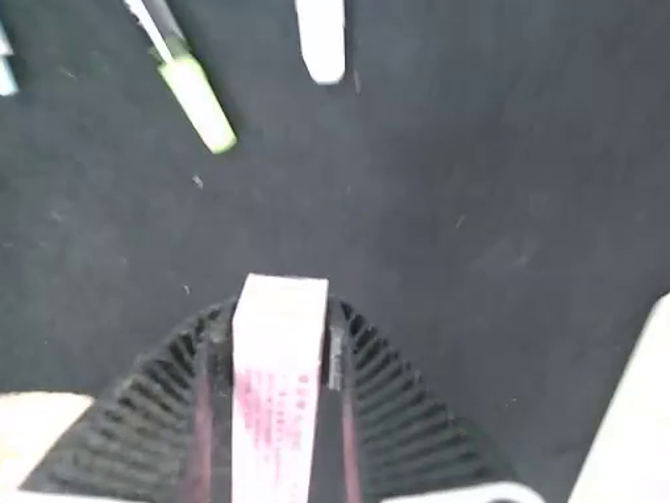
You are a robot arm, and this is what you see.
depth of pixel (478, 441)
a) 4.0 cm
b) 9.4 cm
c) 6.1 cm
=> b
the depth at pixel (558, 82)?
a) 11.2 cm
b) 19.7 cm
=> b
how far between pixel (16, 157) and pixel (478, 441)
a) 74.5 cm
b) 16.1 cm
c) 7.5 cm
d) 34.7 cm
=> b
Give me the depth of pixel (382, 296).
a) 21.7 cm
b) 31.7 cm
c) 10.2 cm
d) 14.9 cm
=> a
